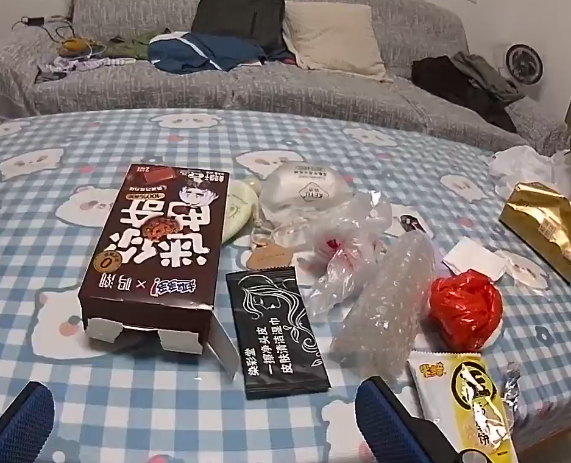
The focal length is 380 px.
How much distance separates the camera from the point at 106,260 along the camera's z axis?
0.237 meters

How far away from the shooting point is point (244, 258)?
1.110ft

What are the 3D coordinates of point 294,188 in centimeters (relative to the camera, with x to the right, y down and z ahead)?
(1.0, -4.3, 38.1)

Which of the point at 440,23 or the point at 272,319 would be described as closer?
the point at 272,319

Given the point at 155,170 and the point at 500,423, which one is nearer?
the point at 500,423

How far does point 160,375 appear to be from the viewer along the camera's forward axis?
22.7 centimetres

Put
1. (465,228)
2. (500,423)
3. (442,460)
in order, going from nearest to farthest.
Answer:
(442,460), (500,423), (465,228)

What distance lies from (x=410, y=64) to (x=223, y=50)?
0.947 m

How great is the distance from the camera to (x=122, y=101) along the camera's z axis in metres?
0.969

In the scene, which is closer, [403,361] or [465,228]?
[403,361]

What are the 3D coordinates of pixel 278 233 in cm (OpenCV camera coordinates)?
(-0.6, 0.2, 35.3)

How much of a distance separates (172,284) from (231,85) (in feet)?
3.112

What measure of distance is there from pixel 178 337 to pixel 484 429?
239 millimetres

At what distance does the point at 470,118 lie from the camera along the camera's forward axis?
132.4 cm

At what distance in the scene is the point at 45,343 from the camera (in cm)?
22.1

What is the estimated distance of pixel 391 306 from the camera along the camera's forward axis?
258 millimetres

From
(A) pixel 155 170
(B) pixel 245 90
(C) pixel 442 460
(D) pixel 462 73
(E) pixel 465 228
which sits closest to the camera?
(C) pixel 442 460

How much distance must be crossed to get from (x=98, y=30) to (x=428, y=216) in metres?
1.489

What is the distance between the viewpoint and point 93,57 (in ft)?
3.758

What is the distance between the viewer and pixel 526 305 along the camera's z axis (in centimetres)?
37.5

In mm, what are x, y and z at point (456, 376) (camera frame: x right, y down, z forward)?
(142, 108, 262)

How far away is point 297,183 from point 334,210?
0.151 feet

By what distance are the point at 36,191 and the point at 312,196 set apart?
1.041 ft
